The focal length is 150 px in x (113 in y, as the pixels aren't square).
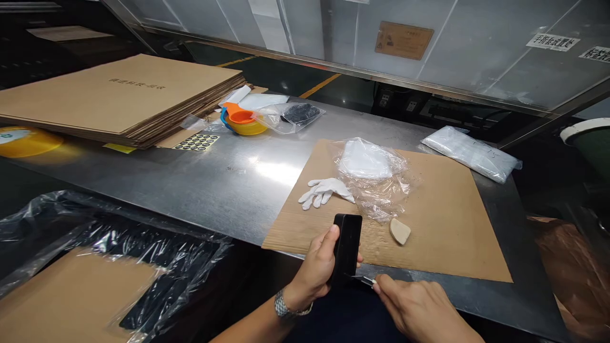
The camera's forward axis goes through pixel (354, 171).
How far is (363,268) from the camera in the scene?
1.036 feet

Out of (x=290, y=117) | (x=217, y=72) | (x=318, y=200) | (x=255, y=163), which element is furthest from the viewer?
(x=217, y=72)

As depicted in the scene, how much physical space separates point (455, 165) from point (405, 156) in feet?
0.604

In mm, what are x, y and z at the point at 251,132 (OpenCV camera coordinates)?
(-351, -175, 514)

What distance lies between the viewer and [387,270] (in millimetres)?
319

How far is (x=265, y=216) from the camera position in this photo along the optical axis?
361 millimetres

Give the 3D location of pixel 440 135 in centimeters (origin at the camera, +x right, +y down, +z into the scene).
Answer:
(32.4, -17.7, 57.0)

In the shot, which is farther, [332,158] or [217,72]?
[217,72]

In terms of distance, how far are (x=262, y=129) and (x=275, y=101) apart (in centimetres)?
20.6

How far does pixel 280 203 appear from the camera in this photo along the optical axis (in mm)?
381

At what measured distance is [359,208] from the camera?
0.362 metres

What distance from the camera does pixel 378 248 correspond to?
1.112ft

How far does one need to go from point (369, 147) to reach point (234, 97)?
0.566 m

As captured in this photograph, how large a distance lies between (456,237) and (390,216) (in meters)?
0.178

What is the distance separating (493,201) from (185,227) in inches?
33.35

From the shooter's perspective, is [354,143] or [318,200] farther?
[354,143]

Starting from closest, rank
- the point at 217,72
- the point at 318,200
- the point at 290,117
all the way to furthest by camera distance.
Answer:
the point at 318,200, the point at 290,117, the point at 217,72

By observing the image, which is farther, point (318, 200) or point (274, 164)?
point (274, 164)

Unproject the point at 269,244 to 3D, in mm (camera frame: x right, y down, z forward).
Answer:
(-181, 208, 323)

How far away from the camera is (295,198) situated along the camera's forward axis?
15.35 inches

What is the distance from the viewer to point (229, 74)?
619mm

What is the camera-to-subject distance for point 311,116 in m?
0.567

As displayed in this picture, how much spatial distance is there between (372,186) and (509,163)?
0.488 metres
